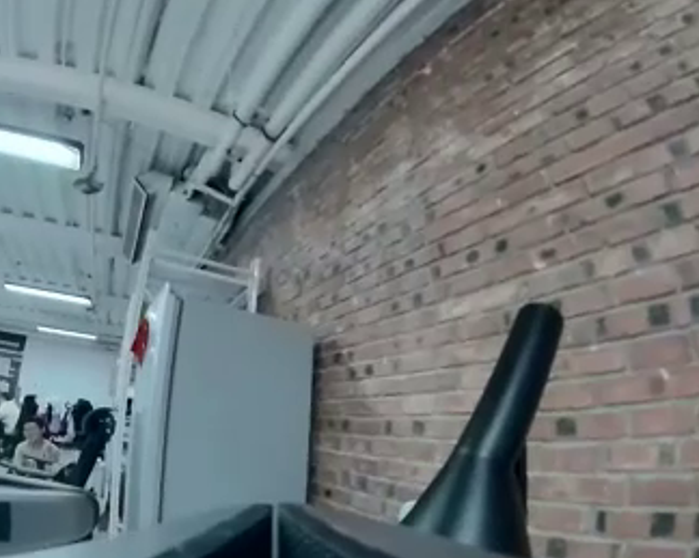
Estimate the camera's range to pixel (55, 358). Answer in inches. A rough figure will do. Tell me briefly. The estimated depth of pixel (55, 358) from the camera is 142 in.
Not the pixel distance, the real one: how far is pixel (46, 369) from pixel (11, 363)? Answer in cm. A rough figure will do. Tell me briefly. The distance from pixel (46, 369) to pixel (11, 363) is 56 cm.
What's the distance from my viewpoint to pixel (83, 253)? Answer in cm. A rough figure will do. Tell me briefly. From where the picture was taken, pixel (83, 253) is about 292 cm away.
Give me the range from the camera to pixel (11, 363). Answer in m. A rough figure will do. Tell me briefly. The depth of pixel (11, 363) is 3.11 m.
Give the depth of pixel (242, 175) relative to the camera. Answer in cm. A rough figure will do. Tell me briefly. The z-distance from the camera to pixel (242, 175) is 179 cm.
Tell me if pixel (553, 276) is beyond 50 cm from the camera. Yes
